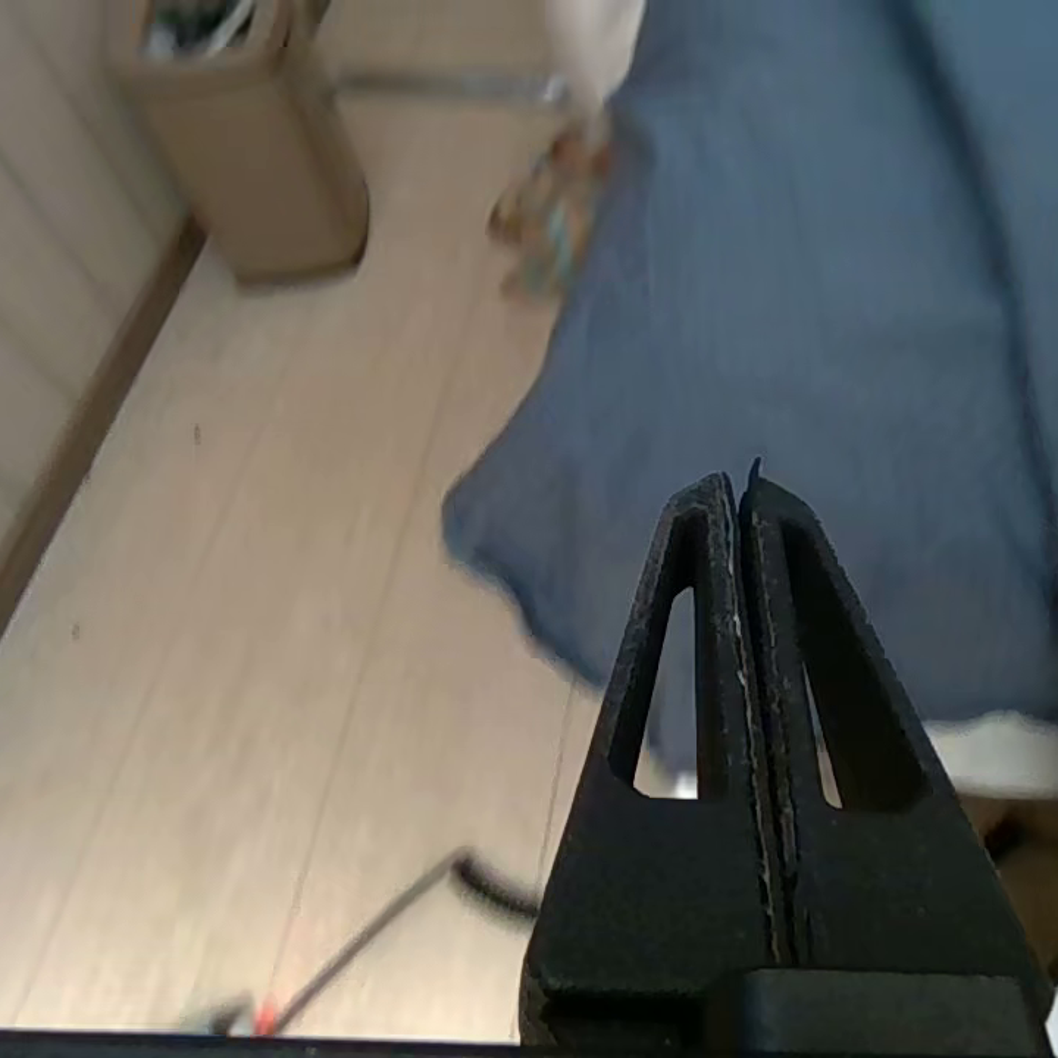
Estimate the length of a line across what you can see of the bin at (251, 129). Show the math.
True size ≈ 18.9 cm
Edge pixels: (165, 157), (329, 105)
Size in pixels = √((329 - 165)² + (157 - 105)²) = 172 px
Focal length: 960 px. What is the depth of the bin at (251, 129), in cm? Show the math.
Depth = focal length × true size / size in pixels = 960 × 18.9 / 172 = 105.5 cm
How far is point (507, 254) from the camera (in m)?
1.285
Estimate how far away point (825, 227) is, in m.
0.328
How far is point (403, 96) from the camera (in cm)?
148.4
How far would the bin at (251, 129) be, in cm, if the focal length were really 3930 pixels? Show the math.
Depth = focal length × true size / size in pixels = 3930 × 18.9 / 172 = 431.8 cm
